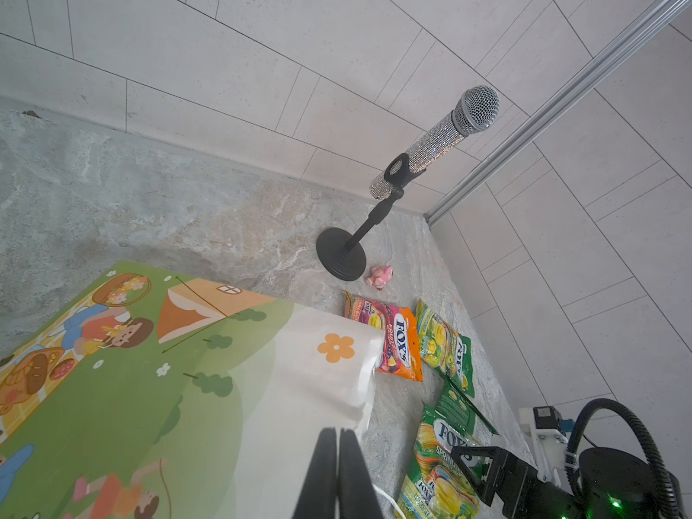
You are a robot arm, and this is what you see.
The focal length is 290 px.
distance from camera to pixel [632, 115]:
610 millimetres
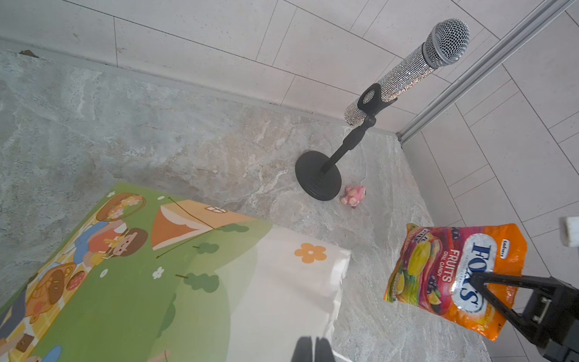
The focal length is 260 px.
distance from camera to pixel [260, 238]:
207 millimetres
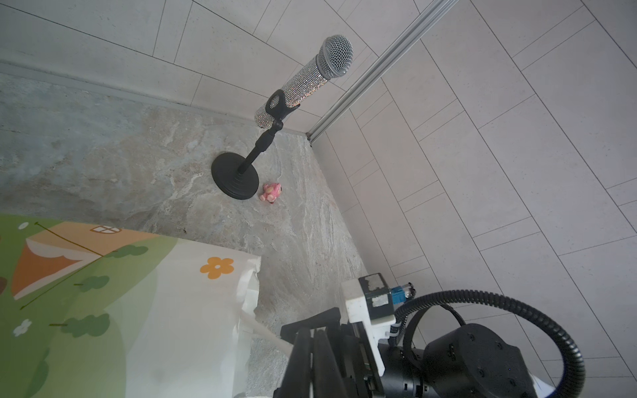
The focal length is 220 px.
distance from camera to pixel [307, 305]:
510 millimetres
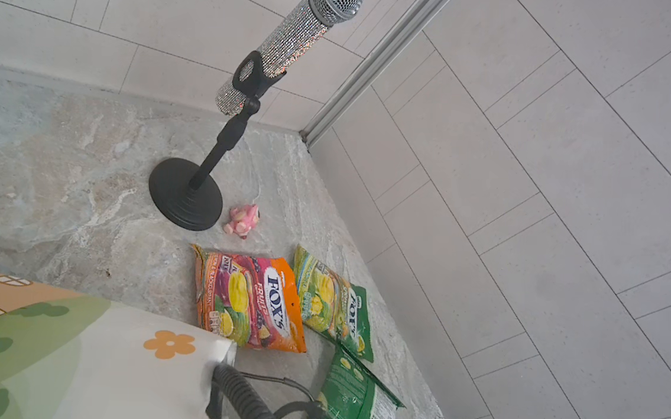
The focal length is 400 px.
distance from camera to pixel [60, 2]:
457 millimetres
